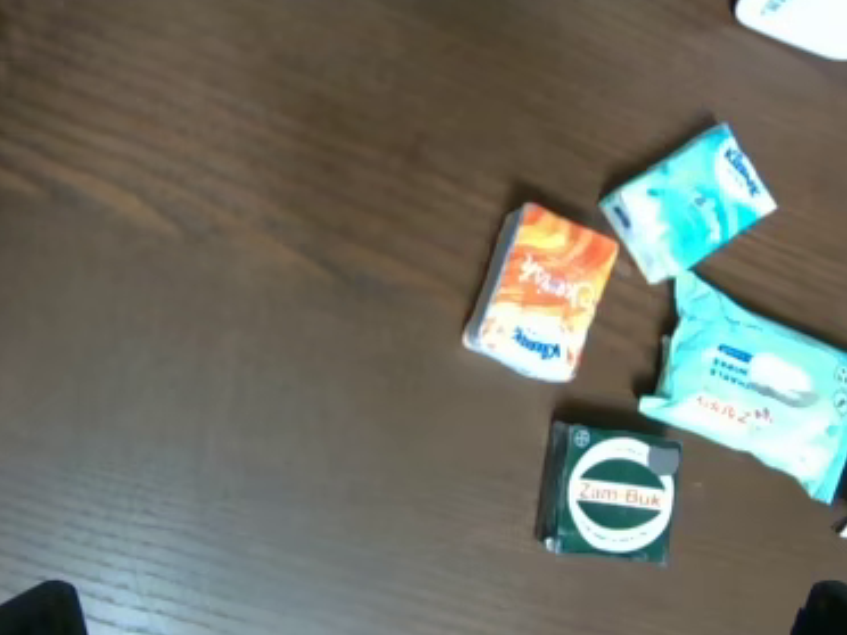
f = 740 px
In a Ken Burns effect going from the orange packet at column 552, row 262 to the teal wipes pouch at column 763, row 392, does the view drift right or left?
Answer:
right
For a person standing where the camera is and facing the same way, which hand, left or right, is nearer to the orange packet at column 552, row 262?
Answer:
right
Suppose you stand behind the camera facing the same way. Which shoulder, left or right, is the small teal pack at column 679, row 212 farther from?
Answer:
left
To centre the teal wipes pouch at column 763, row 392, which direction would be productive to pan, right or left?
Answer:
right
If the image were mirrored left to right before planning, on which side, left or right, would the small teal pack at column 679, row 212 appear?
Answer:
left
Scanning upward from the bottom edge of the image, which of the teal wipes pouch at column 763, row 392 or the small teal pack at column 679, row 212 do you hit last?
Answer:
the small teal pack
